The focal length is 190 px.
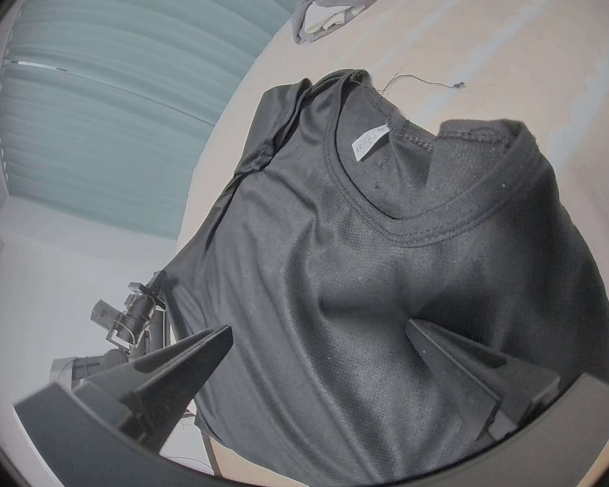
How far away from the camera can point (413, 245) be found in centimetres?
8.6

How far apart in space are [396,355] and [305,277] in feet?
0.264

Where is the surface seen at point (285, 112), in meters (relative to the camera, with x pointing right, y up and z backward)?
(-0.027, 0.177, -0.225)

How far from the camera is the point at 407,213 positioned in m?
0.091

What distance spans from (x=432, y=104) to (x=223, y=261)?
11.73 inches

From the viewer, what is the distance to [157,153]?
1346 millimetres

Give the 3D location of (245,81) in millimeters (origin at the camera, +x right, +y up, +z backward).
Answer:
(-290, 755, -694)

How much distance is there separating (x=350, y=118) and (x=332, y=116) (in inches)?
0.90

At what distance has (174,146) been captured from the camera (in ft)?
4.444

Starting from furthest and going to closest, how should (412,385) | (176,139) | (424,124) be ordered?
(176,139) > (424,124) > (412,385)

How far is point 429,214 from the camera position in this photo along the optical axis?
0.261 feet

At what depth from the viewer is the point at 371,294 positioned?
0.324 ft

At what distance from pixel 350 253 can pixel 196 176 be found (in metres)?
1.180

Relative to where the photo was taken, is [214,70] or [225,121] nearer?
[225,121]

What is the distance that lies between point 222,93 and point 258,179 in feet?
4.724

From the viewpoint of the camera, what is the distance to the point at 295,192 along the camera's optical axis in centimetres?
17.3

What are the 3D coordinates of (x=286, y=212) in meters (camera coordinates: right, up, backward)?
(-0.017, 0.029, -0.178)

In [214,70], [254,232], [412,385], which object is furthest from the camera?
[214,70]

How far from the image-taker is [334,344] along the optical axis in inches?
4.33

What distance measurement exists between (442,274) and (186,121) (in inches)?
71.15

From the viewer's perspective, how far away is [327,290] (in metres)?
0.122

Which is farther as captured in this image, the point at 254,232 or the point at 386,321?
the point at 254,232

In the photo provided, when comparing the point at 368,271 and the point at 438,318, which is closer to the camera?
the point at 438,318
